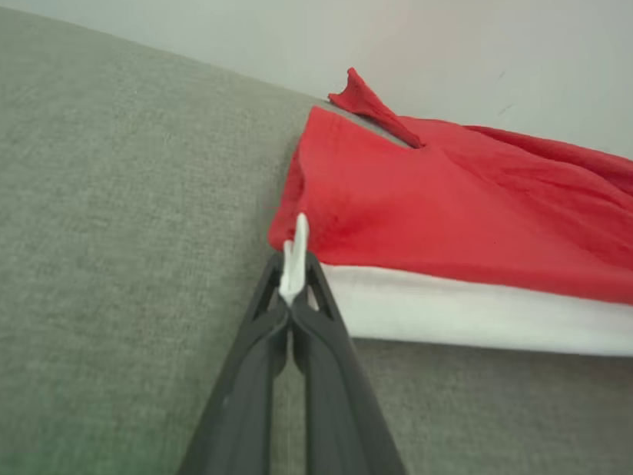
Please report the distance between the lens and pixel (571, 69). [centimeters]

46.3

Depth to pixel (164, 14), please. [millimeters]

374

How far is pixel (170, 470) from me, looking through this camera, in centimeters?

8.1

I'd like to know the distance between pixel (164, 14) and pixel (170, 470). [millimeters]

426

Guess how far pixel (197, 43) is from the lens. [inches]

15.6

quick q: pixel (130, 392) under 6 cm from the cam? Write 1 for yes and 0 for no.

0

